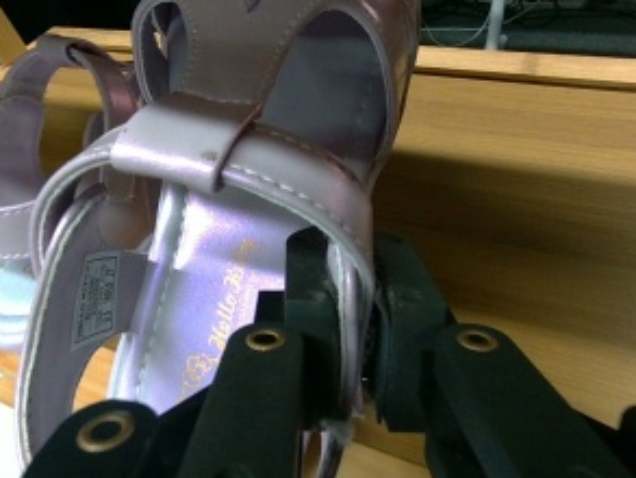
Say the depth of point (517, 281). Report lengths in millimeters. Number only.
161
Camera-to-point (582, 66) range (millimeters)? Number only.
229
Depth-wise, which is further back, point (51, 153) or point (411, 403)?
point (51, 153)
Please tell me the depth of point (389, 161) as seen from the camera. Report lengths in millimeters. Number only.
210
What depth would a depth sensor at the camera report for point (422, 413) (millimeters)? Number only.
80
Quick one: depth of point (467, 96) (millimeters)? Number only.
230
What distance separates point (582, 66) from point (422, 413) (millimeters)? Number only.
216
